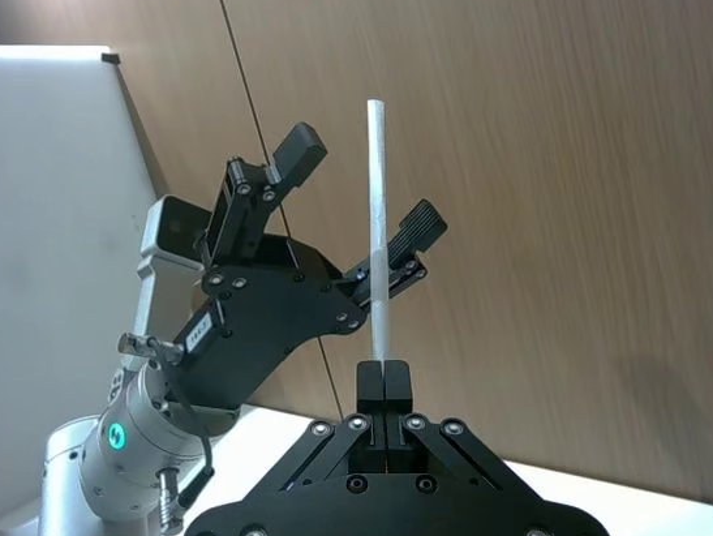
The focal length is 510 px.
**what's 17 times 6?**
it's 102

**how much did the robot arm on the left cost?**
can't tell from the photo

**Estimate the distance from the camera to the wooden wall near (582, 138). Spell it out.**
Sixteen inches

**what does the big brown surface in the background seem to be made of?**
it looks like wood or wood-effect panelling, with a visible grain.

**Point (359, 68) closer than point (219, 489)?**
Yes

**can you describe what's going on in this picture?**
a black gripper at the bottom is holding a thin white stick upright. another robot arm with an open black gripper reaches in from the left, near the stick. behind them are a brown wood-grain surface and a pale board.

